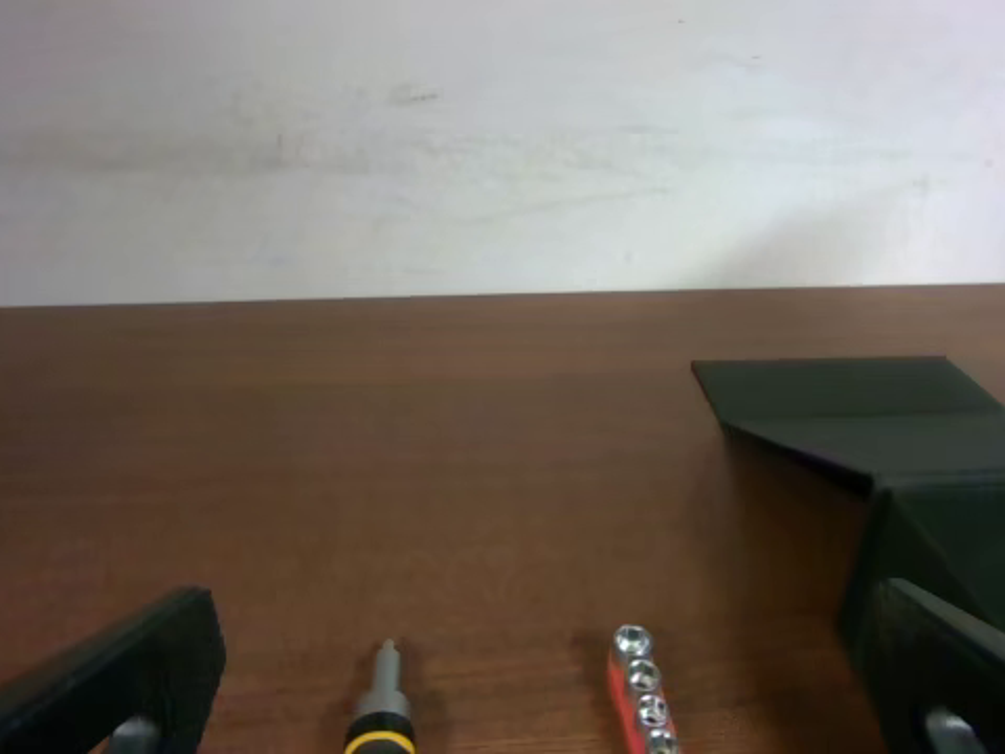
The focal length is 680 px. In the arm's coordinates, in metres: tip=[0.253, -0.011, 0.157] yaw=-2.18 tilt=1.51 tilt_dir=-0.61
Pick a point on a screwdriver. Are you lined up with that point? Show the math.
Screwdriver: pixel (377, 711)
Spot straight below the gripper: below the picture
Offset right in the picture ≈ -0.058 m
Offset up in the picture ≈ 0.088 m
Picture right, in the arm's axes = (cos(yaw), sin(yaw)) = (cos(-2.18), sin(-2.18)) = (-0.572, -0.820)
Picture up, in the arm's axes = (-sin(yaw), cos(yaw)) = (0.820, -0.572)
Move = offset right × picture right + offset up × picture up = -0.058 × (-0.572, -0.820) + 0.088 × (0.820, -0.572) = (0.105, -0.003) m
Goal = tip + move = (0.253, -0.011) + (0.105, -0.003) = (0.358, -0.014) m
Distance to move = √(0.105² + (-0.003)²) = 0.105 m
Lined up (within 0.02 m)? 0.105 ≥ 0.02, so no
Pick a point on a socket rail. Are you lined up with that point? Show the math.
Socket rail: pixel (639, 681)
Spot straight below the gripper: below the picture
Offset right in the picture ≈ 0.040 m
Offset up in the picture ≈ 0.107 m
Picture right, in the arm's axes = (cos(yaw), sin(yaw)) = (cos(-2.18), sin(-2.18)) = (-0.572, -0.820)
Picture up, in the arm's axes = (-sin(yaw), cos(yaw)) = (0.820, -0.572)
Move = offset right × picture right + offset up × picture up = 0.040 × (-0.572, -0.820) + 0.107 × (0.820, -0.572) = (0.065, -0.094) m
Goal = tip + move = (0.253, -0.011) + (0.065, -0.094) = (0.318, -0.105) m
Distance to move = √(0.065² + (-0.094)²) = 0.114 m
Lined up (within 0.02 m)? 0.114 ≥ 0.02, so no
